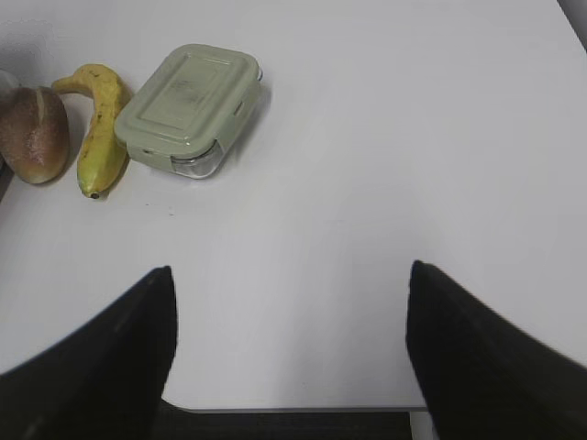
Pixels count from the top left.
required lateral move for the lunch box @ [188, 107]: Left
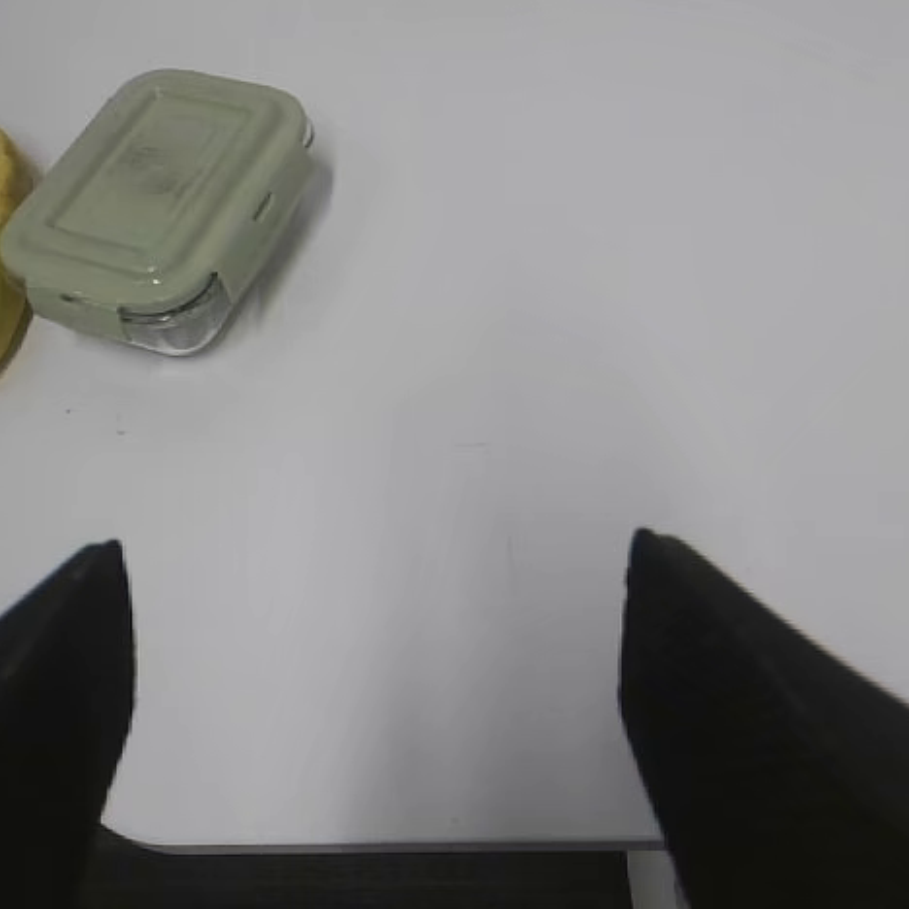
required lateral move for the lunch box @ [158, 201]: Left
